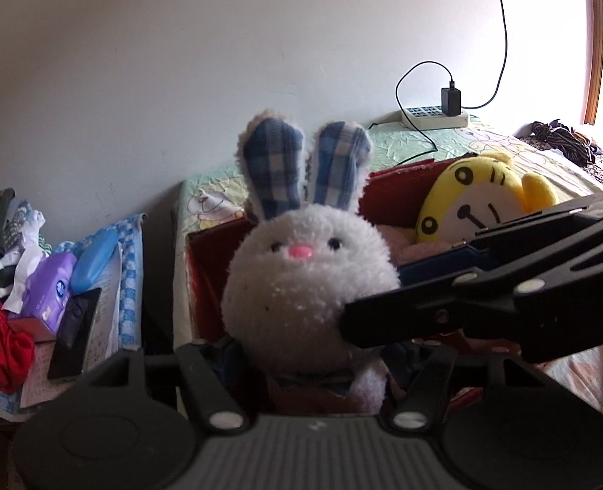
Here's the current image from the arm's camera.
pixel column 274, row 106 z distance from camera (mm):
643
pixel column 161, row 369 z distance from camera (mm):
85
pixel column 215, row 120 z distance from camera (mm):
620
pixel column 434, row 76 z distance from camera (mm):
695
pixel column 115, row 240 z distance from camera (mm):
511
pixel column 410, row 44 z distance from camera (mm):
627
